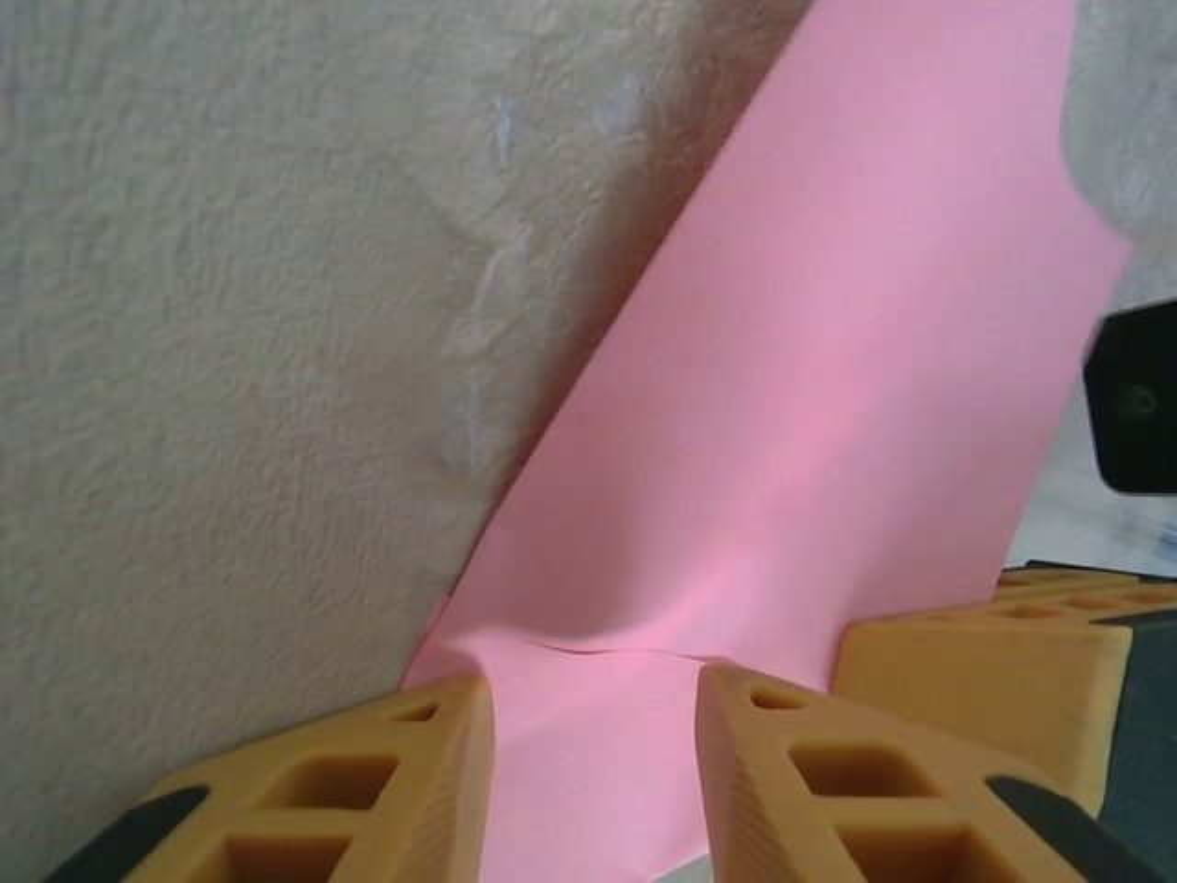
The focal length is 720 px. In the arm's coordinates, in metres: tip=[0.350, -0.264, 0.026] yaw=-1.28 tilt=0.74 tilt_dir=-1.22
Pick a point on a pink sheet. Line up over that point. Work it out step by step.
Pink sheet: at (795, 449)
Going straight down, the gripper lands at: (556, 673)
Error right in the picture ≈ 0.048 m
Error up in the picture ≈ 0.019 m
Picture right, in the arm's axes = (cos(yaw), sin(yaw)) = (cos(-1.28), sin(-1.28)) = (0.287, -0.958)
Picture up, in the arm's axes = (-sin(yaw), cos(yaw)) = (0.958, 0.287)
Move = error right × picture right + error up × picture up = 0.048 × (0.287, -0.958) + 0.019 × (0.958, 0.287) = (0.032, -0.041) m
Target = tip + move = (0.350, -0.264) + (0.032, -0.041) = (0.382, -0.305) m
Length of the move = √(0.032² + (-0.041)²) = 0.052 m
Lined up to begin with (within 0.02 m)? 0.052 ≥ 0.02, so no
